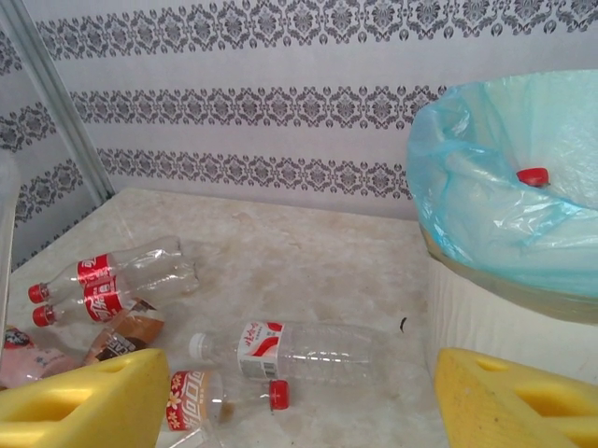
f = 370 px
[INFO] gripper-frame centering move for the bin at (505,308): 14.0 cm to the right / 8.5 cm down
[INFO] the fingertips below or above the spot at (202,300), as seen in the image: below
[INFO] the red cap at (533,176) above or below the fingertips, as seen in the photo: above
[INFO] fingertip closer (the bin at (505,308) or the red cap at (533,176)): bin
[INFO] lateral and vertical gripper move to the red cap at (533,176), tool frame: 24.5 cm to the right / 4.5 cm down
